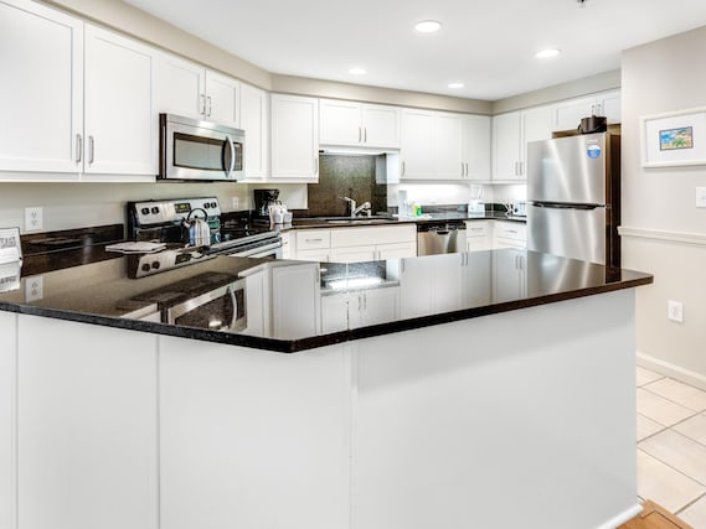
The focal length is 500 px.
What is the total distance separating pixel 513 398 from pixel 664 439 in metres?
1.60

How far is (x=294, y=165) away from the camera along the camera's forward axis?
443cm

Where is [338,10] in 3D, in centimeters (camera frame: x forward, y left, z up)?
(282, 8, 144)

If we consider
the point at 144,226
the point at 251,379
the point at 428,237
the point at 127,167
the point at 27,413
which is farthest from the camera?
the point at 428,237

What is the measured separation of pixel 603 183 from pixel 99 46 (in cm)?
324

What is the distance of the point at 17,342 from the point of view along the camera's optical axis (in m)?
1.50

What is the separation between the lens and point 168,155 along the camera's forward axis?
9.78ft

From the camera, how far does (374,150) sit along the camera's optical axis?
4851 mm

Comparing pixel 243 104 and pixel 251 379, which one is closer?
pixel 251 379

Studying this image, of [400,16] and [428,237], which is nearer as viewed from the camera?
[400,16]

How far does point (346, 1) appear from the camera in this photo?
106 inches

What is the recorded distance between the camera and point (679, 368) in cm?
322

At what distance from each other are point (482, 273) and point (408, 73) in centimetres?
307

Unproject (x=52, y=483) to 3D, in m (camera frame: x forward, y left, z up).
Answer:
(1.45, 0.86, -0.63)

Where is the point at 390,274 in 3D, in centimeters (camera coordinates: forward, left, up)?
(163, -12, -3)

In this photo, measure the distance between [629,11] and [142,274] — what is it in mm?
2933

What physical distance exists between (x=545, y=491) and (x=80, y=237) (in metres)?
2.66

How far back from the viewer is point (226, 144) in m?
3.52

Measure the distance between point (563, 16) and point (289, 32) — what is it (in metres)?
1.68

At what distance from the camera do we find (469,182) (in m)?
5.54

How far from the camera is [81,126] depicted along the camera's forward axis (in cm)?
244

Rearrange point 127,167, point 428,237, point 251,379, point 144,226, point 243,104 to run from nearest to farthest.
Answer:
point 251,379 → point 127,167 → point 144,226 → point 243,104 → point 428,237

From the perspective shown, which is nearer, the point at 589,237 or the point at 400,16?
the point at 400,16
